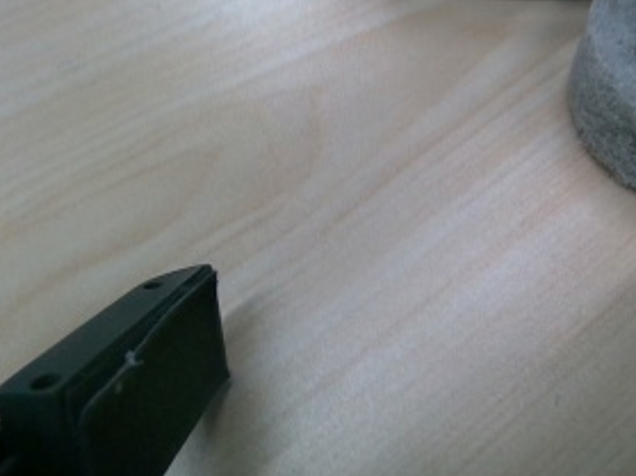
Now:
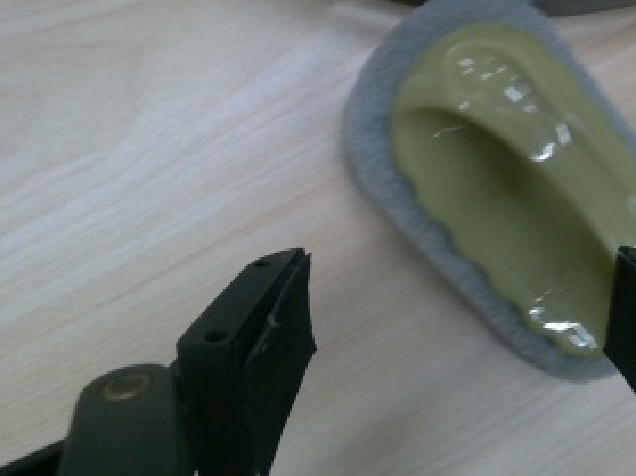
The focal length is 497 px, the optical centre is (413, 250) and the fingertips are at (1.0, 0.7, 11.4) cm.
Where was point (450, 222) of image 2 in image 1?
out of view
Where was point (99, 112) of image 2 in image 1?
[277, 158]
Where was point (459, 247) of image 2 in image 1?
out of view
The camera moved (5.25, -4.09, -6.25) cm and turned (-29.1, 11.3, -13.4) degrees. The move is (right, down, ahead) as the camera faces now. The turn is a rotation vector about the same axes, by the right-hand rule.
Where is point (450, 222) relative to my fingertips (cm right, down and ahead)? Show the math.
Same point in image 1: out of view, so can't triangulate
Depth by eye ≈ 14.6 cm
Right of the camera = (x - centre x) * depth / focal length = (450 - 413) * 14.6 / 497 = 1.1 cm
Down from the camera = (y - centre y) * depth / focal length = (222 - 250) * 14.6 / 497 = -0.8 cm
Offset = (right, down, depth) - fingertips = (1.1, -0.8, 14.6) - (1.0, 0.7, 11.4) = (0.1, -1.5, 3.2) cm
Between the fingers? no
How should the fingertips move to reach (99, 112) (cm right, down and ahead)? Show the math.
Same point in image 1: (277, 158)
Lens distortion: small
With the camera's turn undone = (277, 158) rotated by (29.1, -11.3, 13.4) degrees = (174, -247)
Parallax in y = -247 - 112 = -359 px
Pixels from centre = -247 - 250 = -497 px
Depth = (focal length * move down - pixels from centre * move ahead) / parallax = (497 * (-4.09) - (-497) * (-6.25)) / (-359) = (-2032.73 - 3106.25) / (-359) = -5138.98 / (-359) = 14.3 cm
Right of the camera = (x - centre x) * depth / focal length = (99 - 413) * 14.3 / 497 = -9.0 cm
Down from the camera = (y - centre y) * depth / focal length = (112 - 250) * 14.3 / 497 = -4.0 cm
Offset = (right, down, depth) - fingertips = (-9.0, -4.0, 14.3) - (1.0, 0.7, 11.4) = (-10.0, -4.7, 2.9) cm
Between the fingers? no
